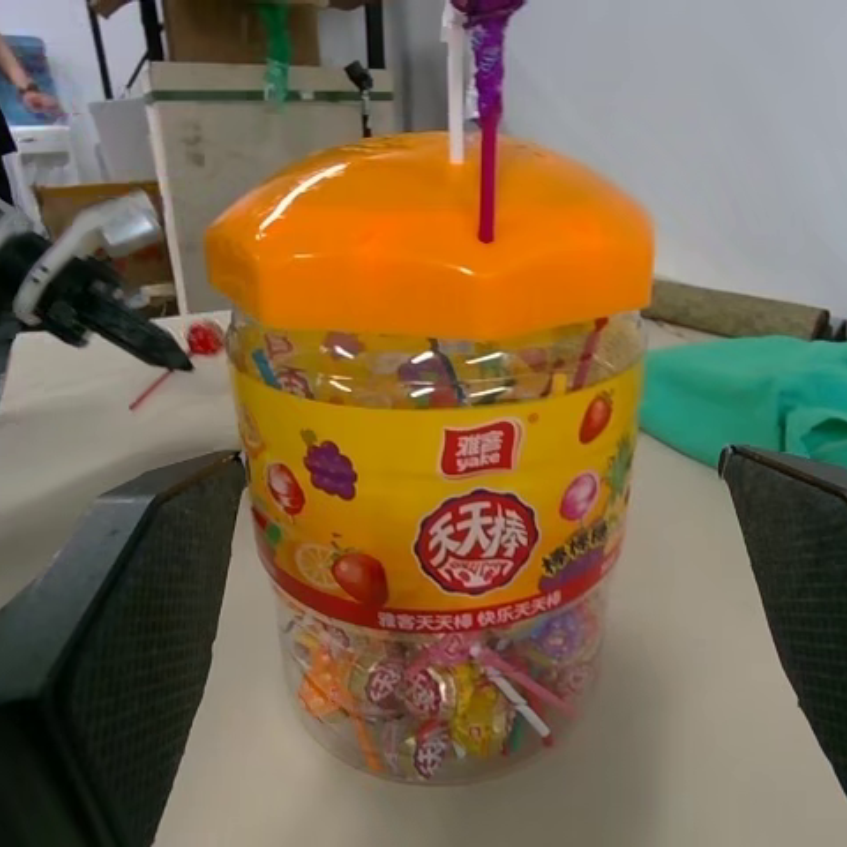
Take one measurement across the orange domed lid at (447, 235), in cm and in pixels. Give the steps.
Physical size ≈ 12.2 cm
Endpoints: (216, 222), (653, 247)
Size in pixels = sqrt((653 - 216)^2 + (247 - 222)^2) = 438 px
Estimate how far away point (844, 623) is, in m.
0.073
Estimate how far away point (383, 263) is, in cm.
16.3
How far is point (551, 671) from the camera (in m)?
0.233
